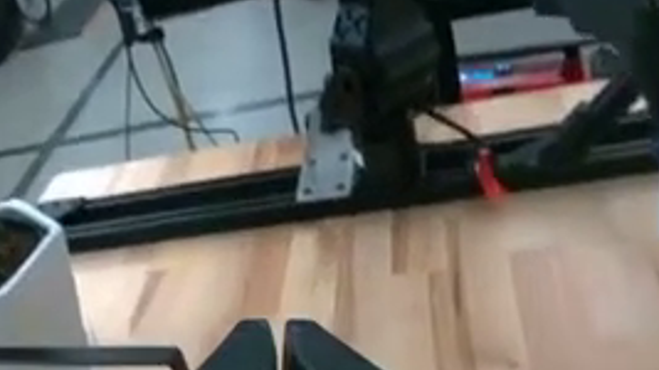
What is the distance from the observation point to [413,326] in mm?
587

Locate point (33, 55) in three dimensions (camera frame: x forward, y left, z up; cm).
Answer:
(445.1, 171.0, 75.4)

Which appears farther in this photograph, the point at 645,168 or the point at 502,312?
the point at 645,168

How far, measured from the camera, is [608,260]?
24.14 inches

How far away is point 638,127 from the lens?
0.73 meters

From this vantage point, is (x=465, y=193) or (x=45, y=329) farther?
(x=465, y=193)

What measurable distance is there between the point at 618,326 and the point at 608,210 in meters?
0.14

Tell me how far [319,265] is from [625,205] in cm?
24.3

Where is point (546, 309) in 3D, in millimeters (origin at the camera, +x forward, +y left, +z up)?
(578, -147, -87)

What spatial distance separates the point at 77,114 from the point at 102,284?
2.96 meters

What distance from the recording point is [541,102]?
32.31 inches

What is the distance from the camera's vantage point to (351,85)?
661mm

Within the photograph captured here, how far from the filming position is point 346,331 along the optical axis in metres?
0.60

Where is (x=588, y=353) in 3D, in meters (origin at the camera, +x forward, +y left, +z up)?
(0.536, -0.162, -0.108)

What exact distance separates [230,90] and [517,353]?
2850mm

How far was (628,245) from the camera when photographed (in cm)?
62.3

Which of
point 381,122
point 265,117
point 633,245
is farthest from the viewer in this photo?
point 265,117

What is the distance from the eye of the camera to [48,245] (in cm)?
52.0

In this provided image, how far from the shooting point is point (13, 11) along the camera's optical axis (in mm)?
4648

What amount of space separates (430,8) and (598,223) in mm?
474

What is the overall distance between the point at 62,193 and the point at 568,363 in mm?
578

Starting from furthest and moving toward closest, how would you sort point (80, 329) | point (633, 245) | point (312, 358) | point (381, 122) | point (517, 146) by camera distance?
point (517, 146) > point (381, 122) > point (633, 245) > point (80, 329) > point (312, 358)
